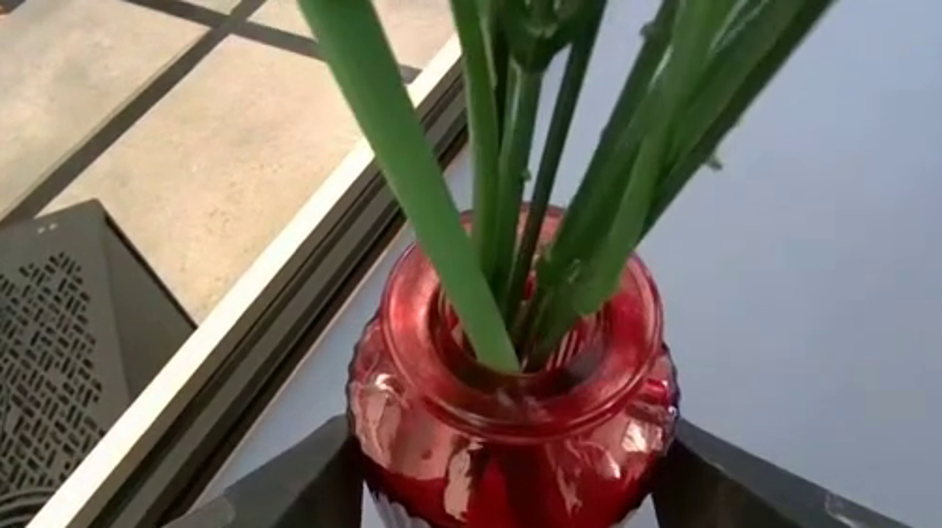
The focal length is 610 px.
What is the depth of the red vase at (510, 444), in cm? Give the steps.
Actual size ~ 4.5 cm
Opposite edges: (357, 435), (663, 453)
Apparent size = sqrt((663 - 357)**2 + (453 - 435)**2) = 307 px
Depth = focal length * actual size / apparent size = 610 * 4.5 / 307 = 8.9 cm
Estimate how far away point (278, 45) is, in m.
1.741
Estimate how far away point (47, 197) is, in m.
1.489
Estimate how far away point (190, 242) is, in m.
1.387
